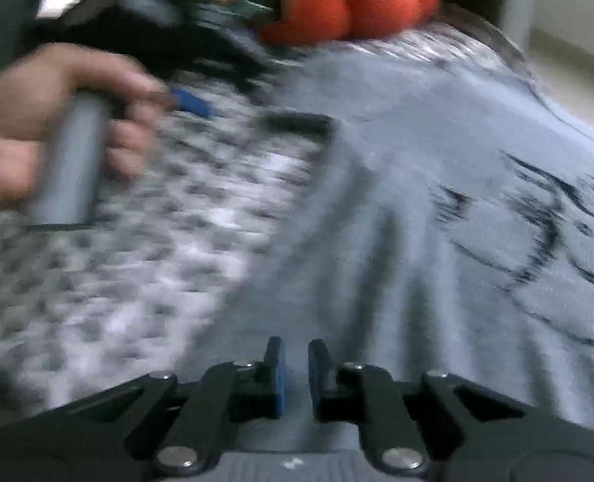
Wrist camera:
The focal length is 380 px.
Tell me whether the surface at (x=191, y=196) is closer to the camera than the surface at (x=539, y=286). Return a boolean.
False
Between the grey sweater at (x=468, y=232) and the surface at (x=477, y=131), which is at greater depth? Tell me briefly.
I think the surface at (x=477, y=131).
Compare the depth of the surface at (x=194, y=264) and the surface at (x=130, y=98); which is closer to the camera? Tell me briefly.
It looks like the surface at (x=130, y=98) is nearer.
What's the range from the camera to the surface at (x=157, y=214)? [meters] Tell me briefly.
Roughly 0.273 metres.
